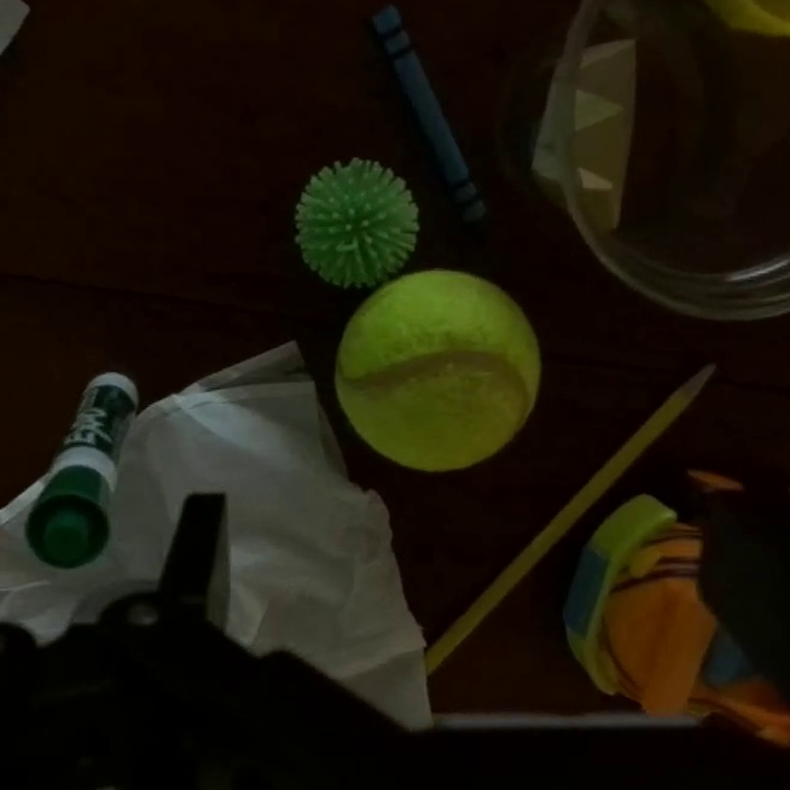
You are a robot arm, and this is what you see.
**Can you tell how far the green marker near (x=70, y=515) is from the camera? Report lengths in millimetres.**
195 mm

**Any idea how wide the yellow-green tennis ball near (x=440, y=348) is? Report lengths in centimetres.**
6.2 cm

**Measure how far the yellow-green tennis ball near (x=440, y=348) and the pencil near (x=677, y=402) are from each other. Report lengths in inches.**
4.9 in

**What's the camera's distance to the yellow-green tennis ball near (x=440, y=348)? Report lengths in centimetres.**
25.7 cm

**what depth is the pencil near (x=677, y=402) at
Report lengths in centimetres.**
33.1 cm

